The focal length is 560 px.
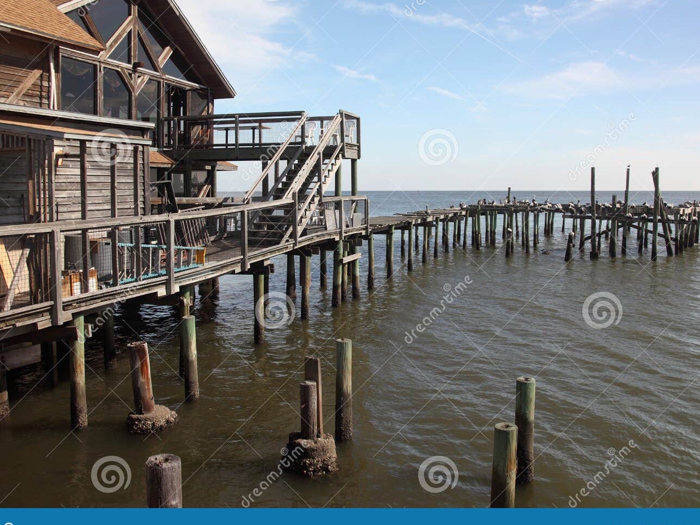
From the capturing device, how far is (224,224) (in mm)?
17691

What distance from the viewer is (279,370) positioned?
13234 millimetres

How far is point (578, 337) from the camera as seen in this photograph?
16.6m

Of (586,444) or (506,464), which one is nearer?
(506,464)

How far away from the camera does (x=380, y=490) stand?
8.22 meters

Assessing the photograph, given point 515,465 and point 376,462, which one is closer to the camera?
point 515,465

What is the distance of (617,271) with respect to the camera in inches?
1148

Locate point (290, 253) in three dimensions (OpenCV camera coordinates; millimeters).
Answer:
(-1795, -289, 17088)

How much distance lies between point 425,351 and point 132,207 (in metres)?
8.50

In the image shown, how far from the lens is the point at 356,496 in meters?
8.05

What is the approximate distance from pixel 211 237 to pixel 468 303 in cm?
1009

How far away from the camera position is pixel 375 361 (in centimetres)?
1439

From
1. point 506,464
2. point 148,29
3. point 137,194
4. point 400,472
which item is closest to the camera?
point 506,464

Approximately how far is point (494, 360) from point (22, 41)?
13451 millimetres

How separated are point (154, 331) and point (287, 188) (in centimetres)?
570

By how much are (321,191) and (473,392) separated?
8037 mm

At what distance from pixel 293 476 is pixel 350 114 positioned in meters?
14.0

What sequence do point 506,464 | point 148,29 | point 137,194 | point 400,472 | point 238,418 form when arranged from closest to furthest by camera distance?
point 506,464 < point 400,472 < point 238,418 < point 137,194 < point 148,29

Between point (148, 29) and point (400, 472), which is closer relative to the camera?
point (400, 472)

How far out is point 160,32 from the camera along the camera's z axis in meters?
18.8

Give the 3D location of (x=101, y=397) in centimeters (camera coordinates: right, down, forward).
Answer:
(-485, 262, 1112)

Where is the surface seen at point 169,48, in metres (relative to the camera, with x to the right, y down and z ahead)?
(-6.18, -7.34, 19.09)

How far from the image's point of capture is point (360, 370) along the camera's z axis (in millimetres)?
13690
